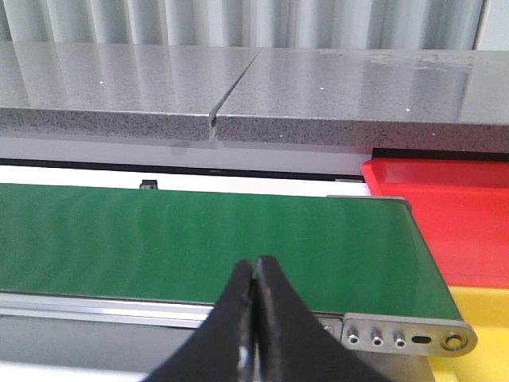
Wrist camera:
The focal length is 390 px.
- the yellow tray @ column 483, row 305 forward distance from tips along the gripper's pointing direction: 7 inches
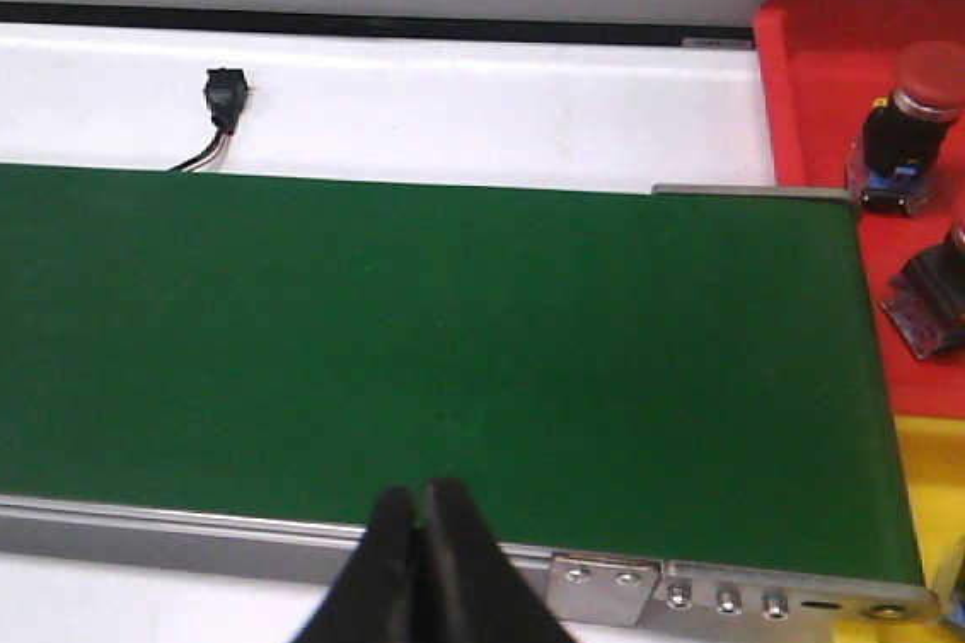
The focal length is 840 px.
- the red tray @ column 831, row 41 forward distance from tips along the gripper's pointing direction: 15 inches
